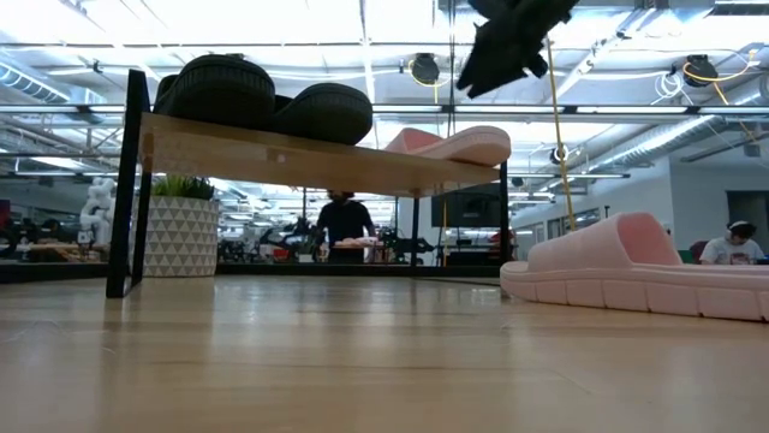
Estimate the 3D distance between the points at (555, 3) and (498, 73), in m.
0.104
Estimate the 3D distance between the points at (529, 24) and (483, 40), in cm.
5.2
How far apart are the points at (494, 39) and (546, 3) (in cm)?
7.0
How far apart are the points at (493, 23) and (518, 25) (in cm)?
3.8
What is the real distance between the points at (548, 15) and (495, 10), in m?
0.087
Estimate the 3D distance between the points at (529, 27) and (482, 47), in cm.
5.5
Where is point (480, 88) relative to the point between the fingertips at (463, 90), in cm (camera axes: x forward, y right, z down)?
0.5, 2.4, -0.5
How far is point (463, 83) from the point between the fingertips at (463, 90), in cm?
2.5
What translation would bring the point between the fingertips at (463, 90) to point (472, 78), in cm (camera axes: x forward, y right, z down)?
-3.3, 0.5, -0.5
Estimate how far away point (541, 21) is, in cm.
45.1
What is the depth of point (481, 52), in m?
0.477
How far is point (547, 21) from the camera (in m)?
0.452
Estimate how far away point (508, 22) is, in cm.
40.8
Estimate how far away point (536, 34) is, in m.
0.457
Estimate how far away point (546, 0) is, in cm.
44.1
